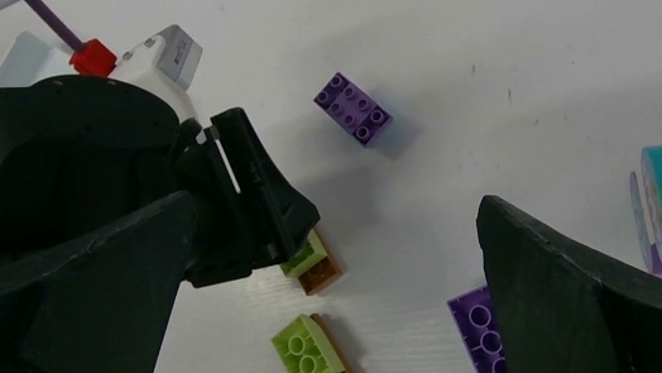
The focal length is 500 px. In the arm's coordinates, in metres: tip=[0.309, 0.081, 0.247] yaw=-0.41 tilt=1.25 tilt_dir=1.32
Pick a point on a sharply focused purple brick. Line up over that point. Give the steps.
Sharply focused purple brick: at (359, 115)
Going straight down, the gripper lands at: (484, 271)
Offset right in the image ≈ -0.076 m
Offset up in the image ≈ 0.114 m
Image right, in the arm's axes = (cos(yaw), sin(yaw)) = (cos(-0.41), sin(-0.41)) = (0.917, -0.399)
Image up, in the arm's axes = (-sin(yaw), cos(yaw)) = (0.399, 0.917)
Move = offset right × image right + offset up × image up = -0.076 × (0.917, -0.399) + 0.114 × (0.399, 0.917) = (-0.024, 0.135) m
Goal = tip + move = (0.309, 0.081) + (-0.024, 0.135) = (0.285, 0.216) m
Distance to move = √((-0.024)² + 0.135²) = 0.137 m
Lined up already (within 0.02 m)? 0.137 ≥ 0.02, so no
